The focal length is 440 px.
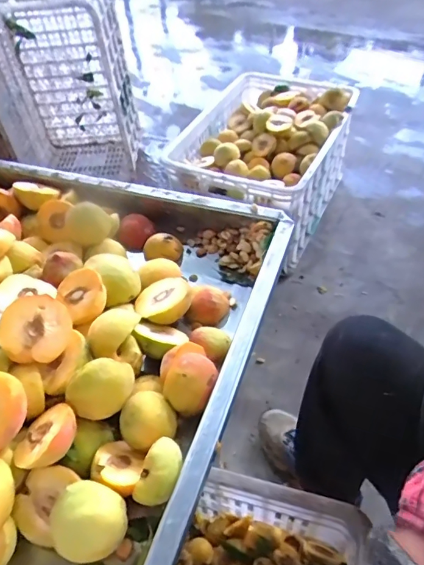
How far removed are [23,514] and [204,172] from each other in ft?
2.55

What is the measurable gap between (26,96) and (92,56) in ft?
0.85

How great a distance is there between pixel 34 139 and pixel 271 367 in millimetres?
1097

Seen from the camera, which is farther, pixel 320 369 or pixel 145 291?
pixel 145 291

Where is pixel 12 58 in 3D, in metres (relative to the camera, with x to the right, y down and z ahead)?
(-0.616, -0.691, 1.363)

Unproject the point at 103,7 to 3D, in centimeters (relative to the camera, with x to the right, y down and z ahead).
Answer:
(-29.0, -73.5, 117.7)

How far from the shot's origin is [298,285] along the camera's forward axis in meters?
1.12

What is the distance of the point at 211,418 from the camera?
426 millimetres

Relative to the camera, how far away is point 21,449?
396 mm

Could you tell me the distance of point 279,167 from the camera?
3.502ft

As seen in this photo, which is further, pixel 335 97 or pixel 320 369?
pixel 335 97

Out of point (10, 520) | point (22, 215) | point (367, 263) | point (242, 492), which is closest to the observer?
point (10, 520)

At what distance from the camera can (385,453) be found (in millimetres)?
509

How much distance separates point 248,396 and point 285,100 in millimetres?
855

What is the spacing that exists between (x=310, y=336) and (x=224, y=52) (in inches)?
75.17

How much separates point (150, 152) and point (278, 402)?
1063 mm

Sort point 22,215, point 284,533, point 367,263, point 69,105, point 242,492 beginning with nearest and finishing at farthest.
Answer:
point 242,492 → point 284,533 → point 22,215 → point 367,263 → point 69,105

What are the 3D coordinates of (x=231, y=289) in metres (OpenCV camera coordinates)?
(0.027, 0.009, 0.597)

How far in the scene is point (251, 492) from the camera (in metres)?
0.54

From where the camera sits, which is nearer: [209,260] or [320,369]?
[320,369]

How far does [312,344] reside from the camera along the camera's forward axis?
3.269 ft

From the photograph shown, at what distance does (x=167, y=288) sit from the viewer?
0.54 m

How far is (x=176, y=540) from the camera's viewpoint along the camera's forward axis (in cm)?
35.0
